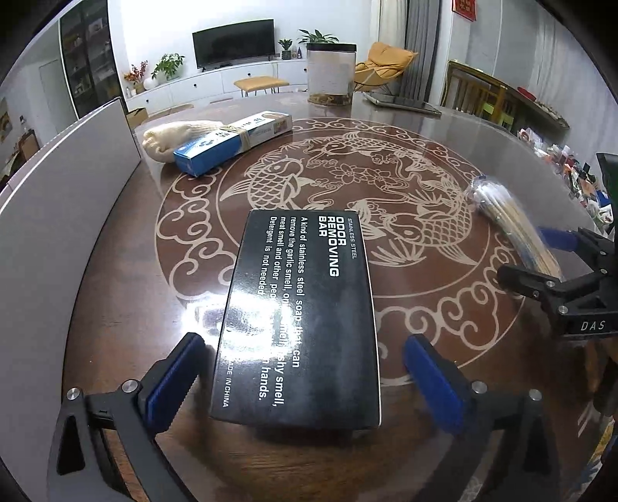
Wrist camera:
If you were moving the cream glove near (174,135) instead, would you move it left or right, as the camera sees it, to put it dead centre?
Right
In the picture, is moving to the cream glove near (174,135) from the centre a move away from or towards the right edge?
Away from
